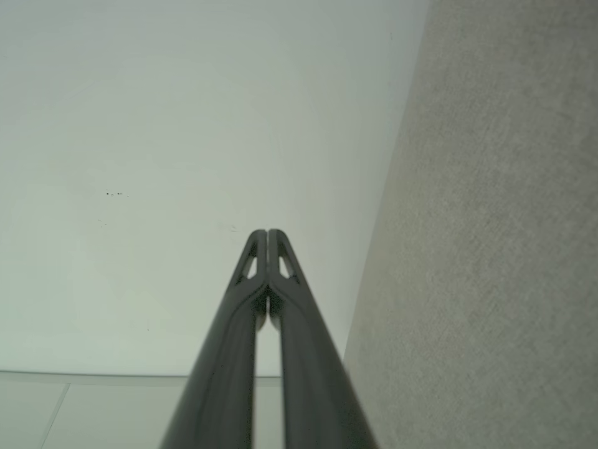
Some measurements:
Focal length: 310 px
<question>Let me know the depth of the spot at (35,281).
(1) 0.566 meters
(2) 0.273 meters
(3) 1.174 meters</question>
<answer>(1) 0.566 meters</answer>
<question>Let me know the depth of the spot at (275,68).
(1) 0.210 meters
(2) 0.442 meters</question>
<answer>(2) 0.442 meters</answer>
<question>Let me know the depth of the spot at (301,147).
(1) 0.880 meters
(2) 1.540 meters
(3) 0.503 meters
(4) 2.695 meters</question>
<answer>(3) 0.503 meters</answer>
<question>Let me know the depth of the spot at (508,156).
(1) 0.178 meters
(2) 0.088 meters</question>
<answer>(1) 0.178 meters</answer>
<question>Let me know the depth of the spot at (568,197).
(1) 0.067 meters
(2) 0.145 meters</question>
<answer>(2) 0.145 meters</answer>
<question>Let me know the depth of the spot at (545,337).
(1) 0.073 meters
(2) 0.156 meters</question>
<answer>(2) 0.156 meters</answer>
